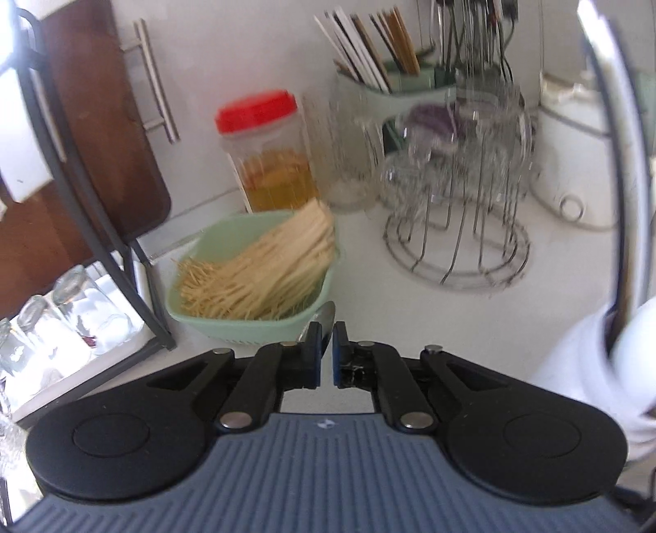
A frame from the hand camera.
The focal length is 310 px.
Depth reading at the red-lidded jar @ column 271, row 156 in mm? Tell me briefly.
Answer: Around 302 mm.
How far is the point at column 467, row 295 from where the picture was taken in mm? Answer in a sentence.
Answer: It's about 266 mm away.
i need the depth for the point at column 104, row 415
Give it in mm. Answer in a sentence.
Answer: I'd estimate 47 mm.
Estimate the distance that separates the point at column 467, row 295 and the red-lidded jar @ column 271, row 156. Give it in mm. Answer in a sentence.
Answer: That's roughly 238 mm.
